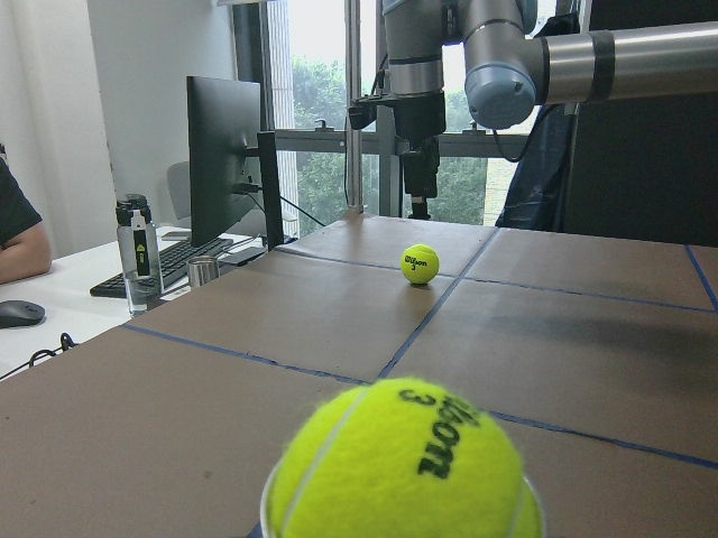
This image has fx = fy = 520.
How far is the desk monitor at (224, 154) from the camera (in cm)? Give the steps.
Actual span ≈ 31.1 cm
Edge pixels: (223, 80), (226, 229)
Apparent span = √((226 - 223)² + (229 - 80)²) = 149 px
Depth = focal length × actual span / apparent span = 520 × 31.1 / 149 = 108.5 cm
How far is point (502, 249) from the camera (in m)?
1.12
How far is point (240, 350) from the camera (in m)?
0.69
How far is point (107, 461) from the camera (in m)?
0.48
